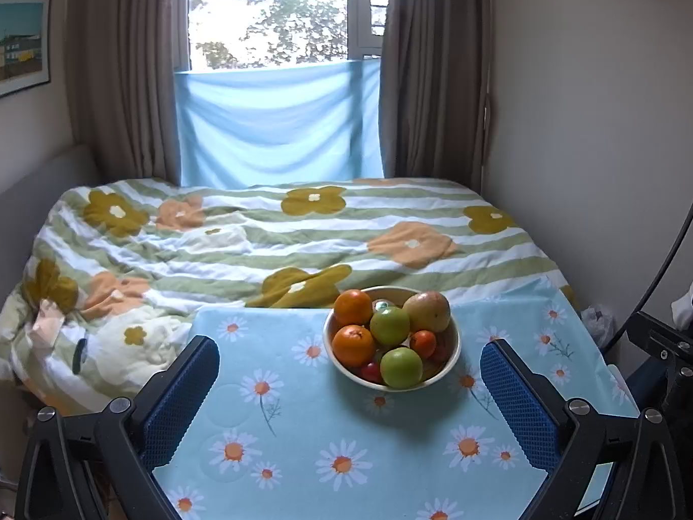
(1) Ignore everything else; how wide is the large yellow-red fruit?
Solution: 6 centimetres.
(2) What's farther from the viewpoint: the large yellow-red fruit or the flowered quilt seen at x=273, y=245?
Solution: The flowered quilt.
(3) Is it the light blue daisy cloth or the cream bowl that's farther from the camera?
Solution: The cream bowl.
